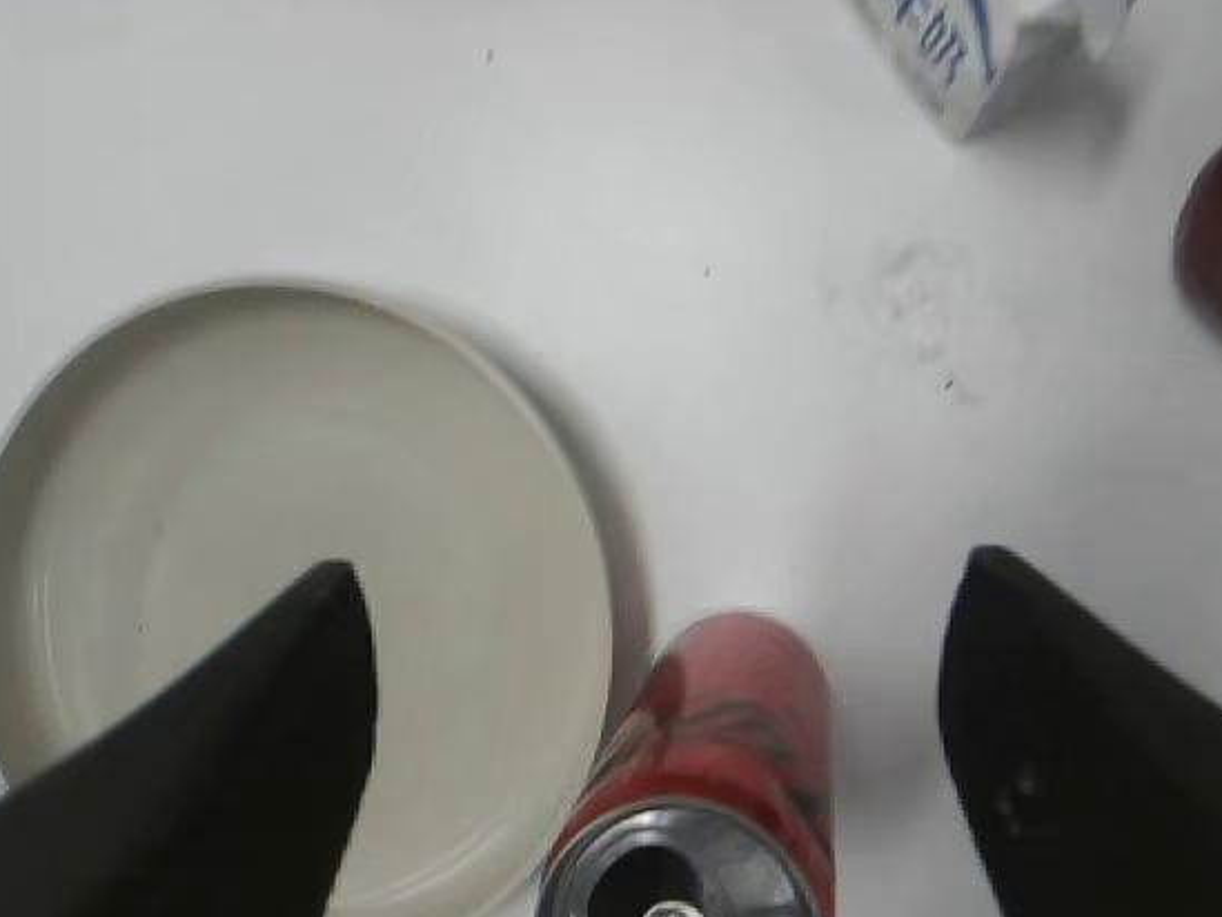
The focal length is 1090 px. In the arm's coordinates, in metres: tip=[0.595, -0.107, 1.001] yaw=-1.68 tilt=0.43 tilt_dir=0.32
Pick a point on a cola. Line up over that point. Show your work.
Cola: at (706, 804)
Where the gripper would land: (780, 473)
Error right in the image ≈ -0.004 m
Error up in the image ≈ -0.045 m
Image right, in the arm's axes = (cos(yaw), sin(yaw)) = (cos(-1.68), sin(-1.68)) = (-0.109, -0.994)
Image up, in the arm's axes = (-sin(yaw), cos(yaw)) = (0.994, -0.109)
Move = error right × image right + error up × image up = -0.004 × (-0.109, -0.994) + (-0.045) × (0.994, -0.109) = (-0.044, 0.009) m
Goal = tip + move = (0.595, -0.107) + (-0.044, 0.009) = (0.551, -0.098) m
Length of the move = √((-0.044)² + 0.009²) = 0.045 m
Lined up to begin with (within 0.02 m)? 0.045 ≥ 0.02, so no
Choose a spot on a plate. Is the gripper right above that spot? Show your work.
Plate: at (90, 504)
Where the gripper would land: (780, 473)
Error right in the image ≈ -0.220 m
Error up in the image ≈ -0.011 m
Image right, in the arm's axes = (cos(yaw), sin(yaw)) = (cos(-1.68), sin(-1.68)) = (-0.109, -0.994)
Image up, in the arm's axes = (-sin(yaw), cos(yaw)) = (0.994, -0.109)
Move = error right × image right + error up × image up = -0.220 × (-0.109, -0.994) + (-0.011) × (0.994, -0.109) = (0.013, 0.220) m
Goal = tip + move = (0.595, -0.107) + (0.013, 0.220) = (0.608, 0.113) m
Length of the move = √(0.013² + 0.220²) = 0.220 m
Lined up (within 0.02 m)? 0.220 ≥ 0.02, so no
